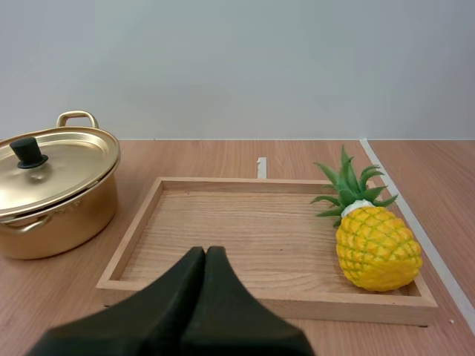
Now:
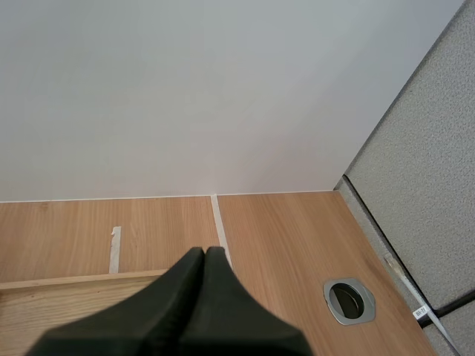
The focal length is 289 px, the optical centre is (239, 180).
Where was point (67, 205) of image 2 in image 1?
[215, 142]
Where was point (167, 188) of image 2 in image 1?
[312, 127]
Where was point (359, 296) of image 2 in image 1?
out of view
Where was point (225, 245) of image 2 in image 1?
[386, 176]
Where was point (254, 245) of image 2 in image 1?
[425, 179]
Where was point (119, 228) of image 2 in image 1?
[264, 158]
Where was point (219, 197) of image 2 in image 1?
[370, 141]
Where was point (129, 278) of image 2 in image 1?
[281, 184]
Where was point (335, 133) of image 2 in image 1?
out of view
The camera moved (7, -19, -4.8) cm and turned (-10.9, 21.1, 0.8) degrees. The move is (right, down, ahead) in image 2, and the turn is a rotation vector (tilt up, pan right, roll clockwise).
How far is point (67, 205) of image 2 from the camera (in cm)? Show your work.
In image 1: (215, 142)
Lens distortion: small
Corrected for the turn = (215, 142) rotated by (10.9, -21.1, -0.8) degrees = (93, 77)
Parallax in y = 77 − 205 = -128 px
Pixels from centre = 77 − 180 = -103 px
Depth = (focal length × move down − pixels from centre × move ahead) ÷ parallax = (289 × (-19) − (-103) × (-4.8)) ÷ (-128) = (-5491 − 494.4) ÷ (-128) = -5985.4 ÷ (-128) = 46.8 cm
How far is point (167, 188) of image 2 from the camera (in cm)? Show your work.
In image 1: (312, 127)
Lens distortion: small
Corrected for the turn = (312, 127) rotated by (10.9, -21.1, -0.8) degrees = (203, 69)
Parallax in y = 69 − 188 = -119 px
Pixels from centre = 69 − 180 = -111 px
Depth = (focal length × move down − pixels from centre × move ahead) ÷ parallax = (289 × (-19) − (-111) × (-4.8)) ÷ (-119) = (-5491 − 532.8) ÷ (-119) = -6023.8 ÷ (-119) = 50.6 cm
